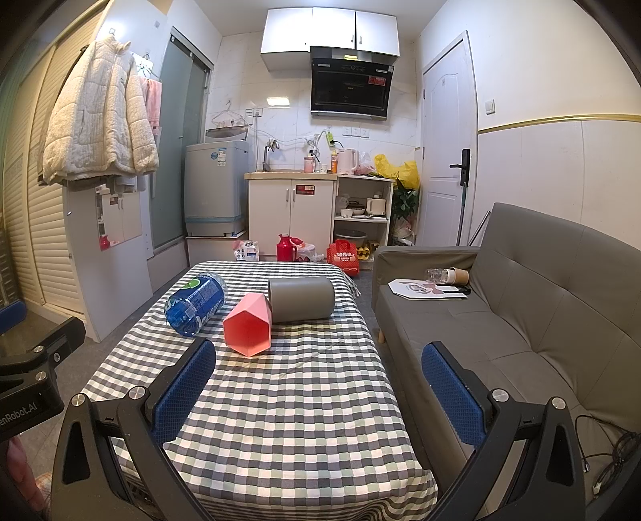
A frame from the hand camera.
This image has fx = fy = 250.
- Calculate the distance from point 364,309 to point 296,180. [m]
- 1.13 meters
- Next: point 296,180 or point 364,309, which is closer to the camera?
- point 364,309
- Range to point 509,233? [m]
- 0.83 meters
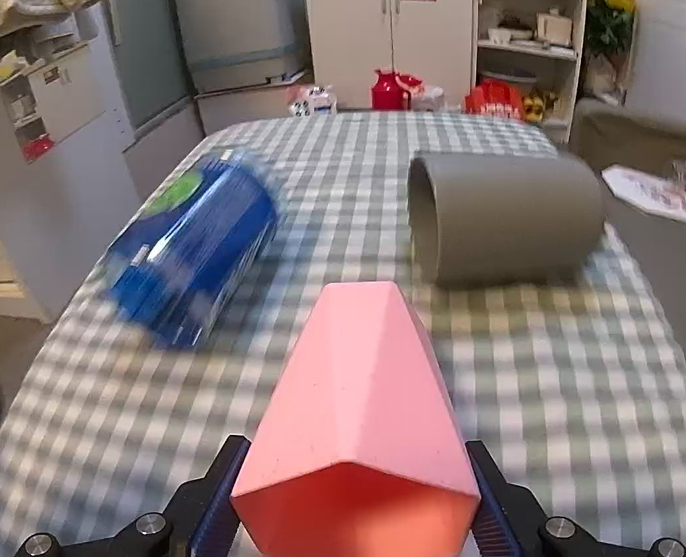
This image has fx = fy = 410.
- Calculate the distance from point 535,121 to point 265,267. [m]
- 1.81 meters
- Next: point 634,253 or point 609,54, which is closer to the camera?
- point 634,253
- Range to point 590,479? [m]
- 0.13 meters
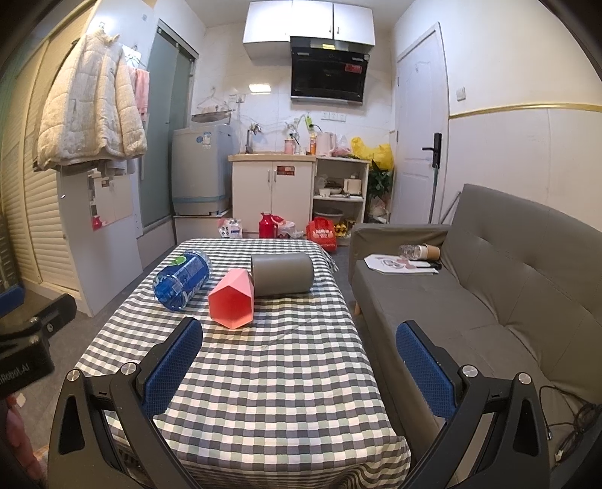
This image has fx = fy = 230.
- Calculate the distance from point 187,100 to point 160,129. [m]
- 0.65 meters
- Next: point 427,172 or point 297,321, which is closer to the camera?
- point 297,321
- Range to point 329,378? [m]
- 0.23 meters
